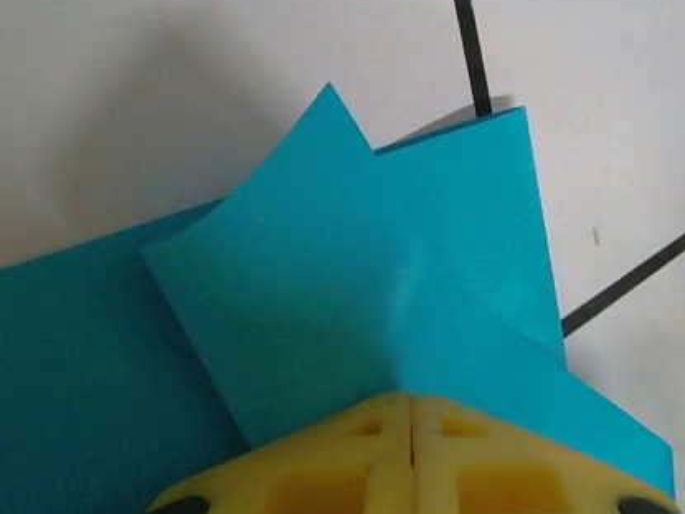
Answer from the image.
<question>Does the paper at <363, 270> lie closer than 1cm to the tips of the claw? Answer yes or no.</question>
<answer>no</answer>
